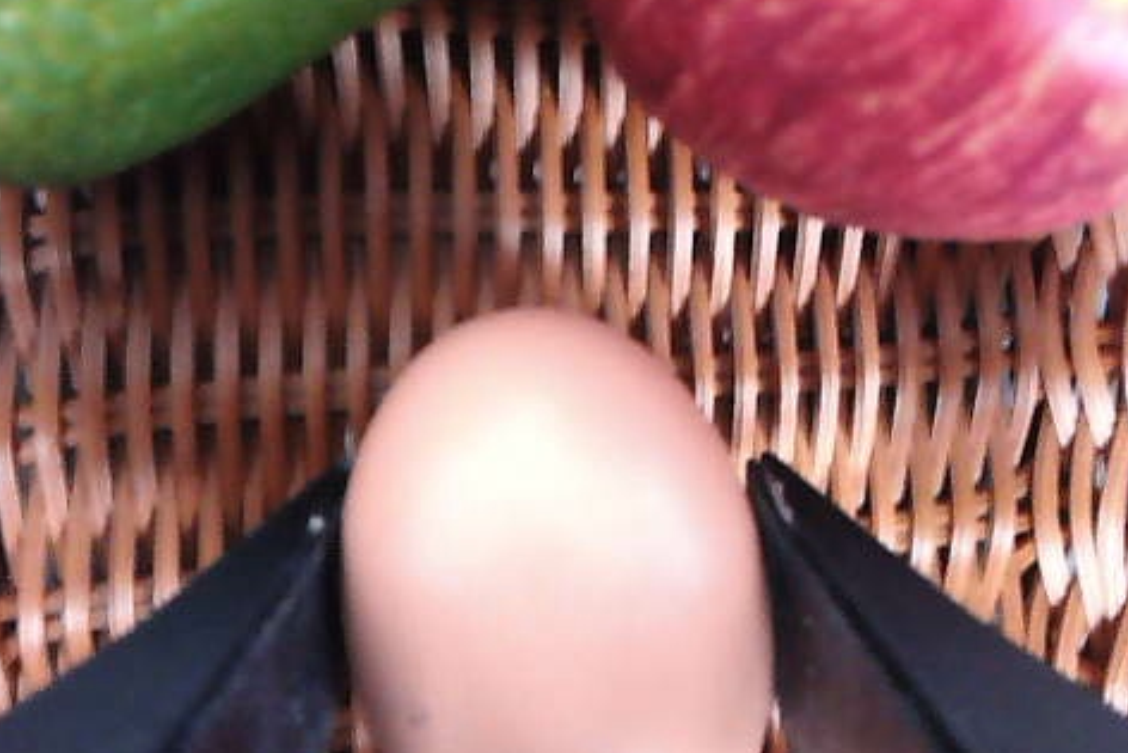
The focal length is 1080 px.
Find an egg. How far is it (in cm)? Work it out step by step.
Pixel: (560, 601)
Endpoints: (342, 558), (758, 558)
Apparent span = 758 − 342 = 416 px
True span ≈ 4.0 cm
Depth = focal length × true span / apparent span = 1080 × 4.0 / 416 = 10.4 cm
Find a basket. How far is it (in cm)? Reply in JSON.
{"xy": [44, 398], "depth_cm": 13.0}
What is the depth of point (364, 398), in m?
0.134
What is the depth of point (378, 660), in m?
0.102
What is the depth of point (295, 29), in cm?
9.3
